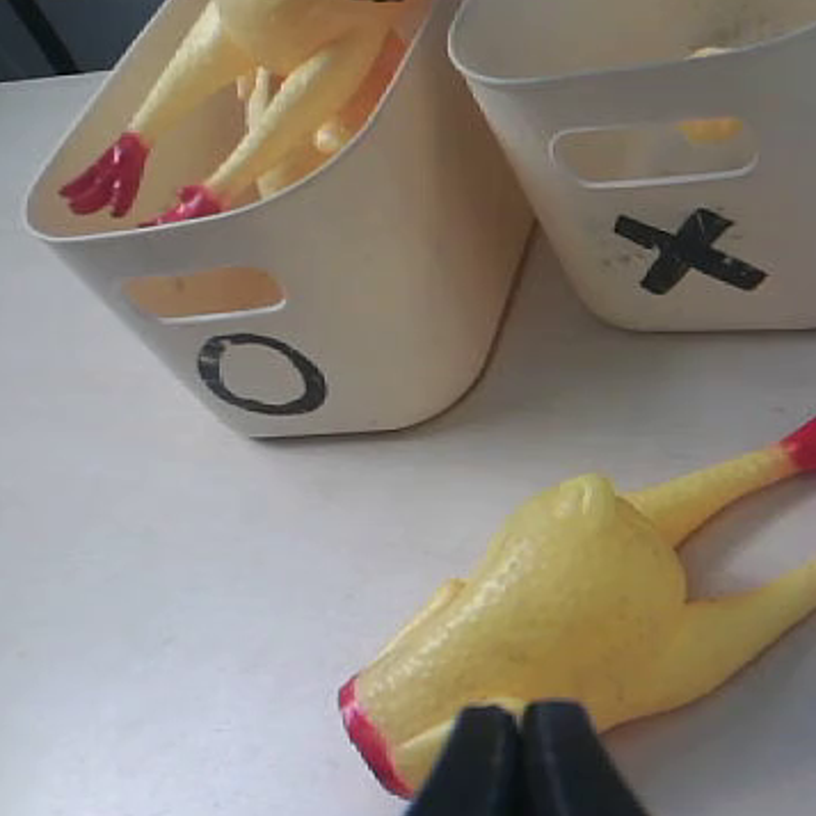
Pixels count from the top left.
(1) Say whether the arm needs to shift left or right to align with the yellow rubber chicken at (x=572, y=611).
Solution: right
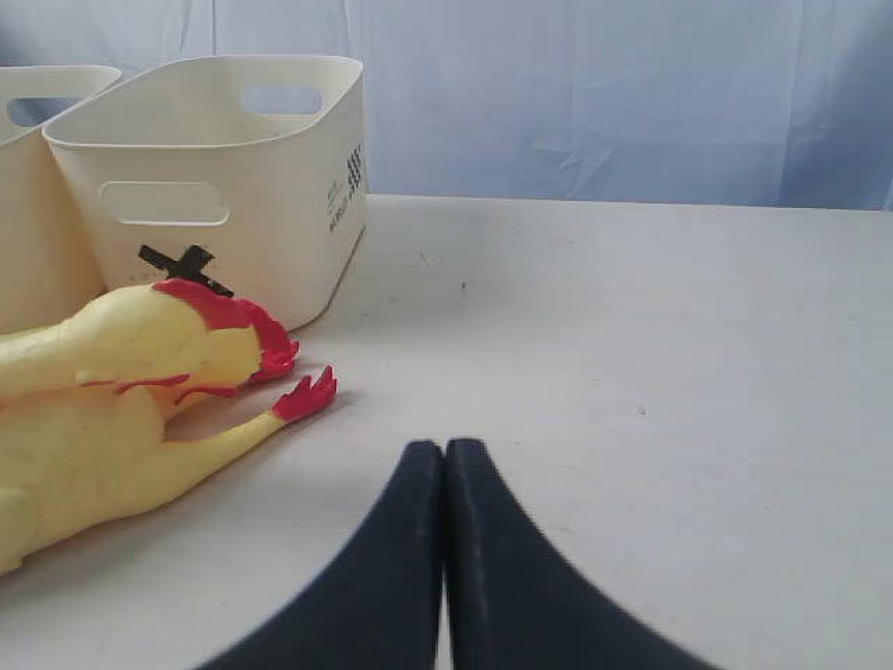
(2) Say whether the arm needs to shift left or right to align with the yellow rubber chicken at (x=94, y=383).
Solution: left
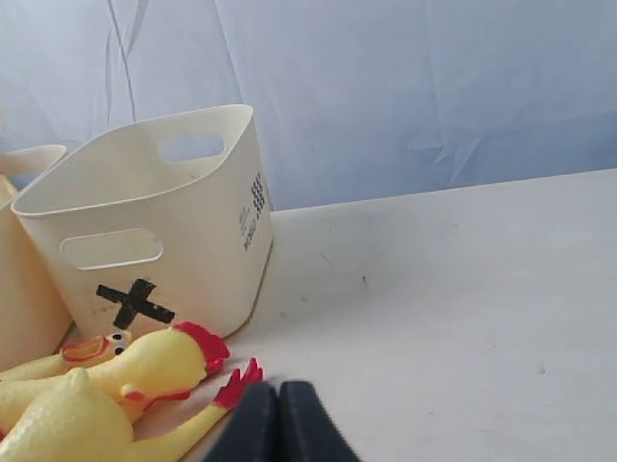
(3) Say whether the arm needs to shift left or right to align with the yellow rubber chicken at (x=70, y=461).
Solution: left
